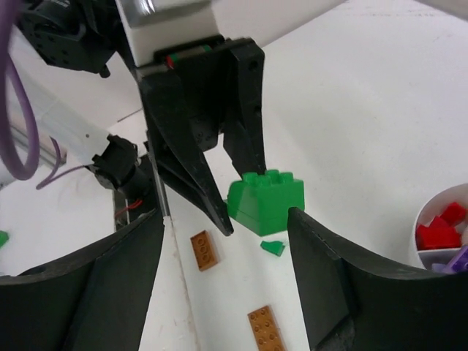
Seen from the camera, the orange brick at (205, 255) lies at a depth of 48.0 centimetres.
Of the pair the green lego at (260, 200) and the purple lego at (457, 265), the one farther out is the purple lego.
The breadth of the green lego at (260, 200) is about 3.5 centimetres.
